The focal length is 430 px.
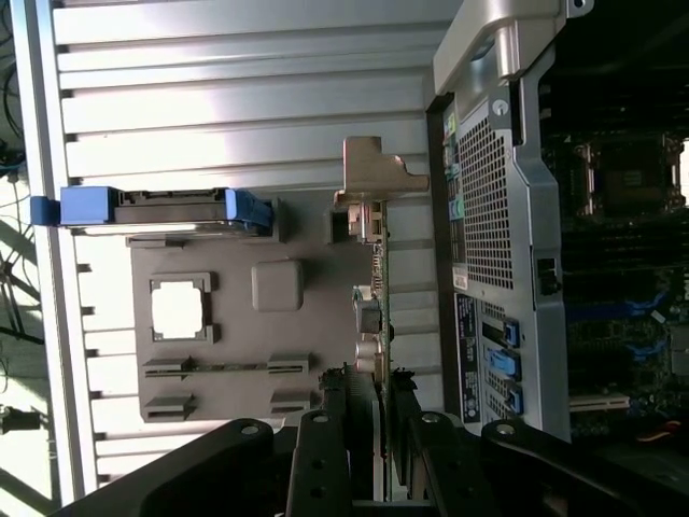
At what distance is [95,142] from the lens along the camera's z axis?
38.8 centimetres

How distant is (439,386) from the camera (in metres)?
0.399

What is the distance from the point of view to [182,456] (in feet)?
0.294

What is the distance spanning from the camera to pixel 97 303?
39.2cm

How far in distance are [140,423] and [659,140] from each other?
0.540 metres

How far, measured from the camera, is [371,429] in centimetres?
12.7

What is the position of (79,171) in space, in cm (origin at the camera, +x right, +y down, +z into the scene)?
(-24.4, -8.5, 38.8)

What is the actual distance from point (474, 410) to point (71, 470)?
38.3cm

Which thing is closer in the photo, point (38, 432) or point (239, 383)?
point (239, 383)

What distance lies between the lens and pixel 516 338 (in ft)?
0.817

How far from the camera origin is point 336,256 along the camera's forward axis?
1.274 feet

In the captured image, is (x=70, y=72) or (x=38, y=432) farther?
(x=38, y=432)

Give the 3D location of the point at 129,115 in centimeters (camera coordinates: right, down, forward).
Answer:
(-19.7, -13.6, 38.7)

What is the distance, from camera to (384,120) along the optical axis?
387mm

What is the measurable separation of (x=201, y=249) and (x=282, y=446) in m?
0.310

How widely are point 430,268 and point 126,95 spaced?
0.322 m

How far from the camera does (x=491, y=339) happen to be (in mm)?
350

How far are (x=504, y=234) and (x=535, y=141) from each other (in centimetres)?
5.7

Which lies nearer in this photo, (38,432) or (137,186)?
(137,186)

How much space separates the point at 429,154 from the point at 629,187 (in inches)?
7.11

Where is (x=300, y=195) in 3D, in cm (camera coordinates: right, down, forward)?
(-3.9, -6.2, 38.6)
